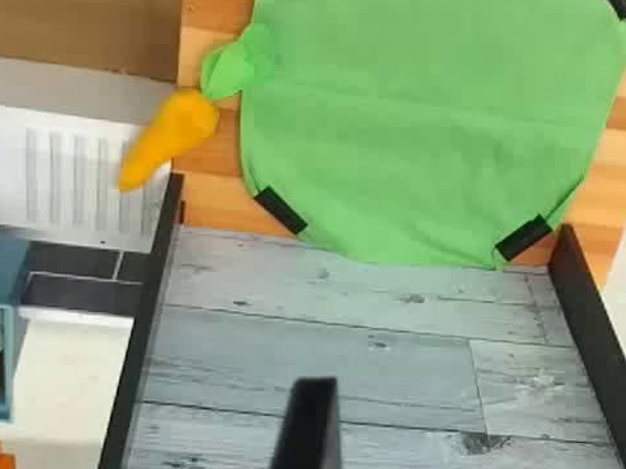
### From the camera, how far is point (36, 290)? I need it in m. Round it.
0.81 m

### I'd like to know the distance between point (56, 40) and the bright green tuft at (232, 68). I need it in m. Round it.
0.19 m

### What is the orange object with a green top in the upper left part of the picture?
A toy carrot

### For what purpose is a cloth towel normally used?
A cloth towel is normally used for drying or wiping things.

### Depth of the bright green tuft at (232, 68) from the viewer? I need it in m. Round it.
0.77 m

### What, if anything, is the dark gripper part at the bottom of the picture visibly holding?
Nothing visible

